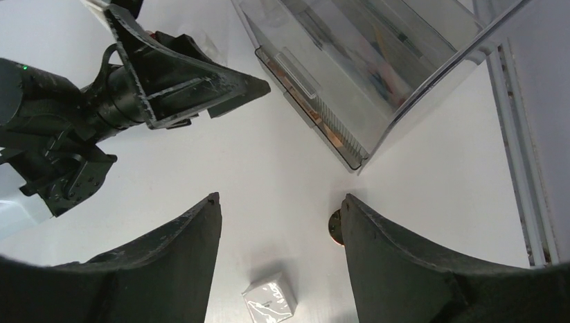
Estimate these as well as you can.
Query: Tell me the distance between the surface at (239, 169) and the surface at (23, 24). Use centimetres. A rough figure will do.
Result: 58 centimetres
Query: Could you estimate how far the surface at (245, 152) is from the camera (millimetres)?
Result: 501 millimetres
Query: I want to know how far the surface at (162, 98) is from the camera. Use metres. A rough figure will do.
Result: 0.25 metres
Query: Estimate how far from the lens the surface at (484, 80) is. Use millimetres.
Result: 459 millimetres
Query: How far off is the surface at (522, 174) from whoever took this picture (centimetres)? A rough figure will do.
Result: 45 centimetres
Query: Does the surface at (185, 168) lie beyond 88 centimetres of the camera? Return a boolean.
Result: false
